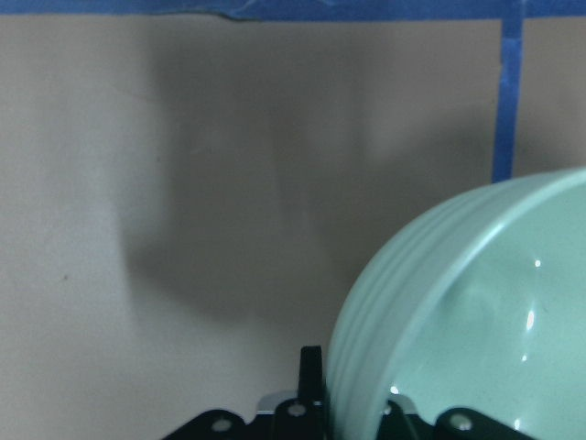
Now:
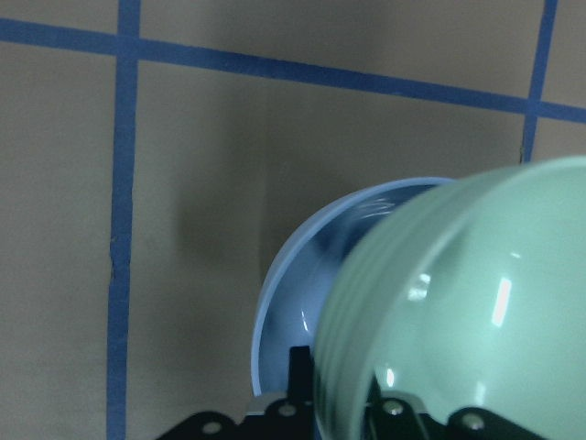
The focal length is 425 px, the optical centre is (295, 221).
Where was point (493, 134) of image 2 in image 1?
out of view
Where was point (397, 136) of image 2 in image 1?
out of view
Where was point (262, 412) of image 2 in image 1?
on the gripper
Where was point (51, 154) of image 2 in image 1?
out of view
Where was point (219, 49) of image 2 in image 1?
out of view
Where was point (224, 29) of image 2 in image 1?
out of view
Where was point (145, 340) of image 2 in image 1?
out of view
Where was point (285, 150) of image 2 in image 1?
out of view
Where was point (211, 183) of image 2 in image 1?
out of view
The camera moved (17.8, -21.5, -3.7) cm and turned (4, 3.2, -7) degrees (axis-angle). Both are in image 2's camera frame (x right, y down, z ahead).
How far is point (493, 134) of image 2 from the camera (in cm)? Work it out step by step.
In image 1: out of view, so can't triangulate
Estimated depth ≈ 26.4 cm
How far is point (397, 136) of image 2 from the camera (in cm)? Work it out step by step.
In image 1: out of view, so can't triangulate
Estimated depth ≈ 24.7 cm
